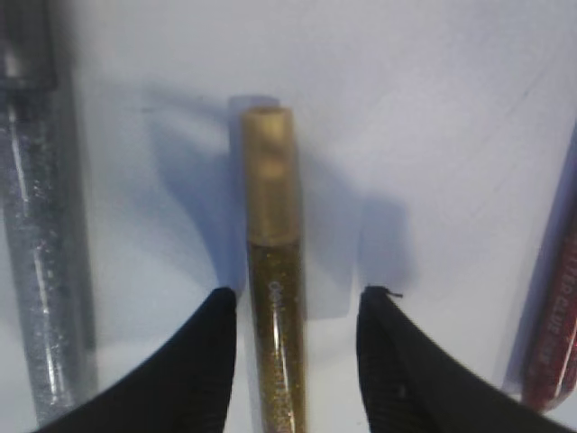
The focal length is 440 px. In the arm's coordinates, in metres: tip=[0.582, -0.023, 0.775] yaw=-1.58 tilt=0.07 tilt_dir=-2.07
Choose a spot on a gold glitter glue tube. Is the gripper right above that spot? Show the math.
Gold glitter glue tube: pixel (272, 271)
Going straight down, the gripper lands at: (297, 318)
Offset right in the image ≈ -0.006 m
Offset up in the image ≈ 0.018 m
Image right, in the arm's axes = (cos(yaw), sin(yaw)) = (cos(-1.58), sin(-1.58)) = (-0.009, -1.000)
Image up, in the arm's axes = (-sin(yaw), cos(yaw)) = (1.000, -0.009)
Move = offset right · image right + offset up · image up = -0.006 · (-0.009, -1.000) + 0.018 · (1.000, -0.009) = (0.018, 0.006) m
New position = tip + move = (0.582, -0.023) + (0.018, 0.006) = (0.600, -0.017) m
Length of the move = √(0.018² + 0.006²) = 0.019 m
Lined up (within 0.02 m)? 0.019 < 0.02, so yes
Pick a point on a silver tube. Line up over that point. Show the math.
Silver tube: pixel (41, 253)
Going straight down, the gripper lands at: (297, 318)
Offset right in the image ≈ -0.060 m
Offset up in the image ≈ 0.023 m
Image right, in the arm's axes = (cos(yaw), sin(yaw)) = (cos(-1.58), sin(-1.58)) = (-0.009, -1.000)
Image up, in the arm's axes = (-sin(yaw), cos(yaw)) = (1.000, -0.009)
Move = offset right · image right + offset up · image up = -0.060 · (-0.009, -1.000) + 0.023 · (1.000, -0.009) = (0.024, 0.060) m
New position = tip + move = (0.582, -0.023) + (0.024, 0.060) = (0.606, 0.037) m
Length of the move = √(0.024² + 0.060²) = 0.065 m
Already lined up (within 0.02 m)? 0.065 ≥ 0.02, so no
